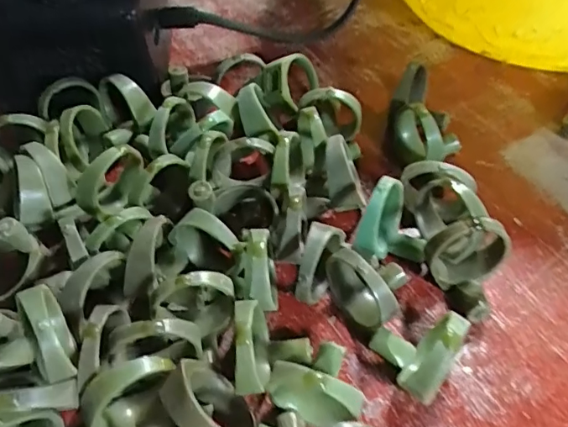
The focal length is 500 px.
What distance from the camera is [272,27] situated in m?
0.28

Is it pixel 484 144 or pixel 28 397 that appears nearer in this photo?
pixel 28 397

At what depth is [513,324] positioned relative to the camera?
0.17 meters

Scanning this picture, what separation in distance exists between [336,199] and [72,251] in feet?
0.30

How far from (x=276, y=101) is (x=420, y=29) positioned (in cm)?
10.8

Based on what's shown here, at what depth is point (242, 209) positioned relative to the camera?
19.8 cm

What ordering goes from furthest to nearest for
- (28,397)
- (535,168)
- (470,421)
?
1. (535,168)
2. (470,421)
3. (28,397)

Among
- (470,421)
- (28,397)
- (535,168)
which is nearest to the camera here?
(28,397)

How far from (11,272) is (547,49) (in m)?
0.24

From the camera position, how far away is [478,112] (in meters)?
0.23

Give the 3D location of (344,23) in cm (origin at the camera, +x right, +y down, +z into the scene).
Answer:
(3.2, -10.1, 26.7)

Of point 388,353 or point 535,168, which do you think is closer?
point 388,353

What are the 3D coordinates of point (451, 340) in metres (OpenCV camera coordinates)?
(0.045, 0.034, 0.135)

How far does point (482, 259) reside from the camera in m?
0.17

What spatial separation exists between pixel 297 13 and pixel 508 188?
0.16 metres

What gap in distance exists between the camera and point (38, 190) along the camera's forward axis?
188 mm

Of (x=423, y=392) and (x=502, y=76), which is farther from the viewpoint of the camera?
(x=502, y=76)

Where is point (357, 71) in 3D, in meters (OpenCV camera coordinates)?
(0.037, -0.071, 0.252)

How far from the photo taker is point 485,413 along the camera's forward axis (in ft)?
0.49

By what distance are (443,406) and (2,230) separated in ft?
0.50

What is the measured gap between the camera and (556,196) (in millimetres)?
197

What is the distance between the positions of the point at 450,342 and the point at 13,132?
0.18 m

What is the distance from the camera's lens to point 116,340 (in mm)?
139
